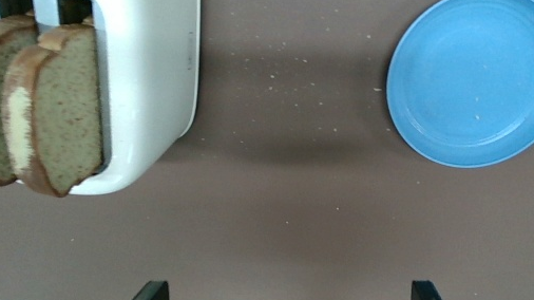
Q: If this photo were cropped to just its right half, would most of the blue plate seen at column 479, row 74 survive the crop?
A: yes
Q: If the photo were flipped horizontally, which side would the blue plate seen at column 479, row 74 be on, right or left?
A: left
